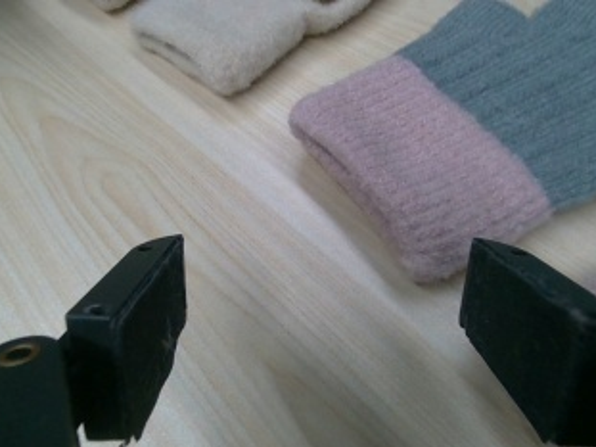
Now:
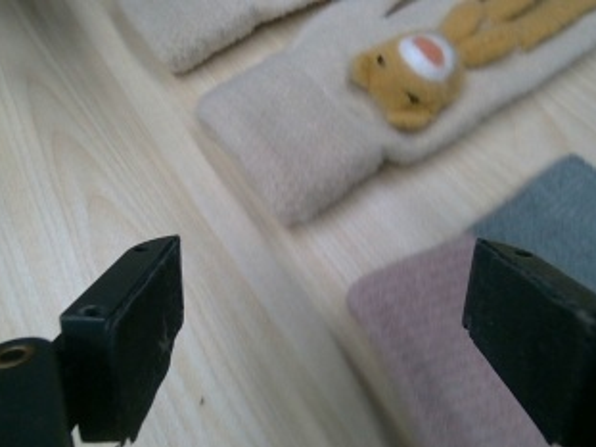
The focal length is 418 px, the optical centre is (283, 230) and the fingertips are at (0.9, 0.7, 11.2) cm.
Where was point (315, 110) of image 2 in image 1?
out of view
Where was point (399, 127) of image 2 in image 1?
out of view
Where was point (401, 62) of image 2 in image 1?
out of view
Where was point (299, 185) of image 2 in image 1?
[232, 49]
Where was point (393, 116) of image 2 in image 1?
out of view
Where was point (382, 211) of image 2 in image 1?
[316, 74]
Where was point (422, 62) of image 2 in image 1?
out of view
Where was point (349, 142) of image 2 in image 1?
[272, 12]
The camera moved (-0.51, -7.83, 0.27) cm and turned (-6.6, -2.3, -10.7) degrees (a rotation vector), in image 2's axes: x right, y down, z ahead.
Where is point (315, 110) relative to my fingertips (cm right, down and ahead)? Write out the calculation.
In image 1: out of view, so can't triangulate
Depth ≈ 17.8 cm
Right of the camera = (x - centre x) · depth / focal length = (315 - 283) · 17.8 / 418 = 1.4 cm
Down from the camera = (y - centre y) · depth / focal length = (110 - 230) · 17.8 / 418 = -5.1 cm
From the fingertips = (right, down, depth) - fingertips = (1.4, -5.1, 17.8) - (0.9, 0.7, 11.2) = (0.5, -5.8, 6.6) cm
Between the fingers? no
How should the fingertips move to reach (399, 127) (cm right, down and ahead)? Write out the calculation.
In image 1: out of view, so can't triangulate
Depth ≈ 17.1 cm
Right of the camera = (x - centre x) · depth / focal length = (399 - 283) · 17.1 / 418 = 4.7 cm
Down from the camera = (y - centre y) · depth / focal length = (127 - 230) · 17.1 / 418 = -4.2 cm
From the fingertips = (right, down, depth) - fingertips = (4.7, -4.2, 17.1) - (0.9, 0.7, 11.2) = (3.8, -4.9, 5.9) cm
Between the fingers? no
